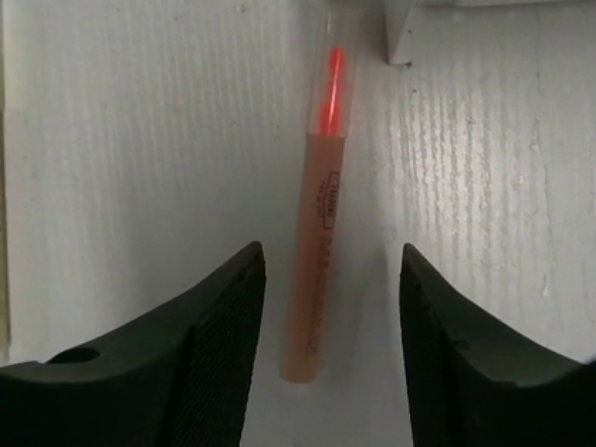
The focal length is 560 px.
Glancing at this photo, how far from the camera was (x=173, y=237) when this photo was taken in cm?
18.0

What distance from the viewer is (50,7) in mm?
175

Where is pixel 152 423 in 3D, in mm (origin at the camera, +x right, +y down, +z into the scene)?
(-17, 24, 69)

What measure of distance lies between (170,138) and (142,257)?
3.9cm

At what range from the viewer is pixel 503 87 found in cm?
16.5

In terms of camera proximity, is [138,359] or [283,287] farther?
[283,287]

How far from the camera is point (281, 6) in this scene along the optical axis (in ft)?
0.55

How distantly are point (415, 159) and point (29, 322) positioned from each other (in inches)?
5.25

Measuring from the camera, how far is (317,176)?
6.58 inches

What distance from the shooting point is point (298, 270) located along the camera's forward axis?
0.570ft

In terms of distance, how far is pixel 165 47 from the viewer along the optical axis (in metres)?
0.17

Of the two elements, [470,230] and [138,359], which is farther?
[470,230]

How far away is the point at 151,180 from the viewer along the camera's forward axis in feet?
0.58

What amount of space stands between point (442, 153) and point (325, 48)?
4.8 cm

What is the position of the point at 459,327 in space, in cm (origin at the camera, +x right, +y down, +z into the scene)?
(2.7, 1.7, 9.1)

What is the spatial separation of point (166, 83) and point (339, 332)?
9.5 cm

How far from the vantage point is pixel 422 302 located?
0.347 feet

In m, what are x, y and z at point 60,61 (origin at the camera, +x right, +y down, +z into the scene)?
(-0.073, -0.050, 0.177)

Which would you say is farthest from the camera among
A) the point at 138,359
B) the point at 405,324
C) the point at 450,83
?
the point at 450,83

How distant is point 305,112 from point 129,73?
0.183ft

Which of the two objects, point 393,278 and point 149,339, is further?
point 393,278

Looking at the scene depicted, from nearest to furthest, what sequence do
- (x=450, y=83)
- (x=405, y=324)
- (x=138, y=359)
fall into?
(x=138, y=359) < (x=405, y=324) < (x=450, y=83)
